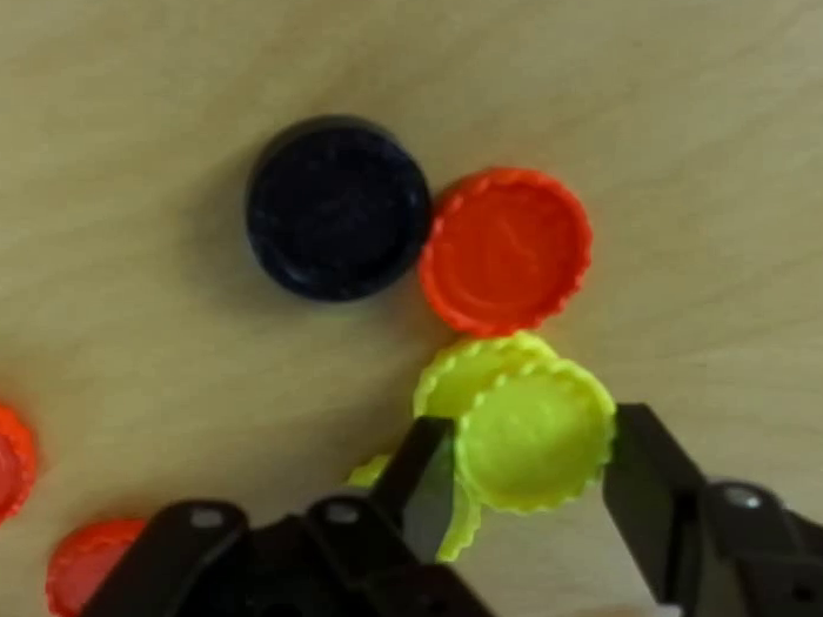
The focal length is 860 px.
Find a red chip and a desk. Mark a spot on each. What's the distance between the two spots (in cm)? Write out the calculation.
Red chip: pixel (508, 253), depth: about 15.9 cm
Desk: pixel (2, 161), depth: about 13.9 cm
Difference across the image: about 8.5 cm
Depth difference = 15.9 - 13.9 = 2.0 cm
Distance = sqrt(difference across the image^2 + depth difference^2) = sqrt(8.5^2 + 2.0^2) = 8.7 cm
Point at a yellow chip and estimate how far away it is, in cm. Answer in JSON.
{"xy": [535, 440], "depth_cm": 17.0}
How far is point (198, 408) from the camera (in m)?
0.171
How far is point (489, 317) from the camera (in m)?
0.166
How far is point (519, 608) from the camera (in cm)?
22.3
